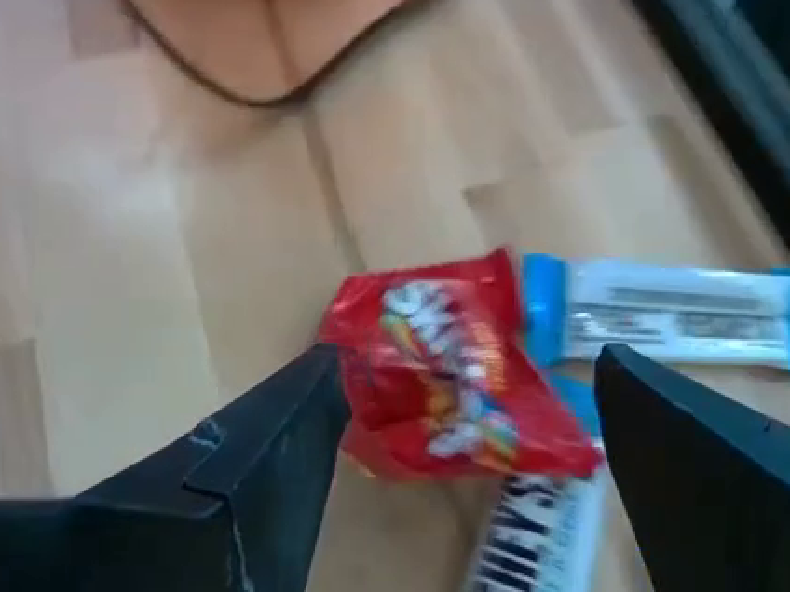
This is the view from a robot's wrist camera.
How far are you from the red packet near (446, 397)? Measure from the fingertips. Report lengths in inches.
Approx. 1.6 in.
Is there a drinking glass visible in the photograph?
No, there is no drinking glass visible in the photograph.
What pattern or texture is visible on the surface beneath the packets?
Light wood planks
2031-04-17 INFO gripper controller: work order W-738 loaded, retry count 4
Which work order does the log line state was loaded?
W-738
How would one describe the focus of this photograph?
The photograph is noticeably blurry throughout.
